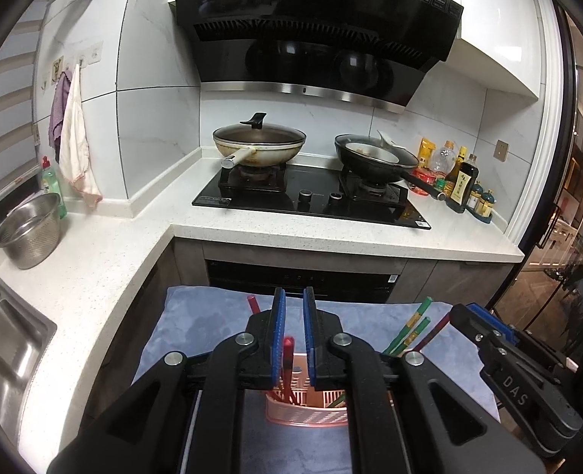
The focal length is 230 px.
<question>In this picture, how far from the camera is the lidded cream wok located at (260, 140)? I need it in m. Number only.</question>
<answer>0.662</answer>
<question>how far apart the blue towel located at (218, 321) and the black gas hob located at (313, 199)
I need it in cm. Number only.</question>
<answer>48.1</answer>
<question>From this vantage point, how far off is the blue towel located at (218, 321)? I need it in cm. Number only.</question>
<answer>40.8</answer>
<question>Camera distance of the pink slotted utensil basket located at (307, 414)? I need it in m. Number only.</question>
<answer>0.206</answer>
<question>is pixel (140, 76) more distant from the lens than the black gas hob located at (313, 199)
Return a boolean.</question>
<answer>false</answer>
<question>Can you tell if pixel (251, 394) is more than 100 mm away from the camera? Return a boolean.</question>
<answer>true</answer>
